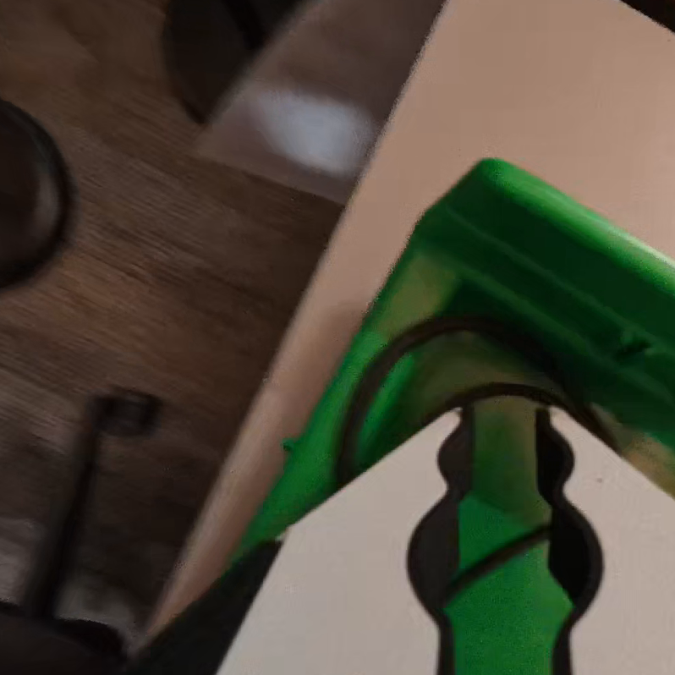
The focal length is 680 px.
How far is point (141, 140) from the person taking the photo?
1.031 metres

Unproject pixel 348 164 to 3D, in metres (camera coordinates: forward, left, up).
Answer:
(0.666, -0.022, 0.145)

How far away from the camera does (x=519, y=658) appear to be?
0.200 m

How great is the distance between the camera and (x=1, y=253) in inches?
39.62

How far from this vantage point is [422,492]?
0.333 feet

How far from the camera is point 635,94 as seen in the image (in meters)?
0.217

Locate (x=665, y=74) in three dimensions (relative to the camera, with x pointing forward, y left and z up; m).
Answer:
(0.216, -0.105, 0.082)

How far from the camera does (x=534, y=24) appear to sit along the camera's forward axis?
224 mm

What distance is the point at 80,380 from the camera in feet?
3.301

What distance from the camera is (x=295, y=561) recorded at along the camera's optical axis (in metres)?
0.091

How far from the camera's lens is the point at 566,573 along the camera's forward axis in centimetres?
9.9
